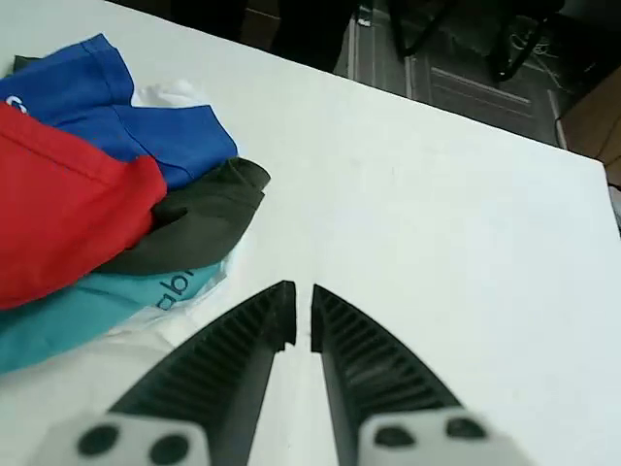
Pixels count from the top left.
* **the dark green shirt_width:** 2.2 inches.
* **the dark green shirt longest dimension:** 4.4 inches.
